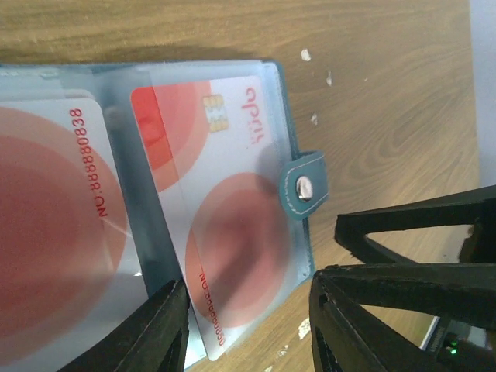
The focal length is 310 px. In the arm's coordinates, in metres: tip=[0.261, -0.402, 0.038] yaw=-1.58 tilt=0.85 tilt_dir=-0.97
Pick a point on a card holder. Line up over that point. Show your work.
Card holder: pixel (125, 89)
Going straight down, the gripper lands at: (228, 290)
Error right in the picture ≈ -0.035 m
Error up in the picture ≈ 0.061 m
Picture right, in the arm's axes = (cos(yaw), sin(yaw)) = (cos(-1.58), sin(-1.58)) = (-0.009, -1.000)
Picture up, in the arm's axes = (-sin(yaw), cos(yaw)) = (1.000, -0.009)
Move = error right × picture right + error up × picture up = -0.035 × (-0.009, -1.000) + 0.061 × (1.000, -0.009) = (0.061, 0.034) m
Target = tip + move = (0.261, -0.402) + (0.061, 0.034) = (0.322, -0.368) m
Distance to move = √(0.061² + 0.034²) = 0.070 m
Lined up before the move (within 0.02 m)? 0.070 ≥ 0.02, so no
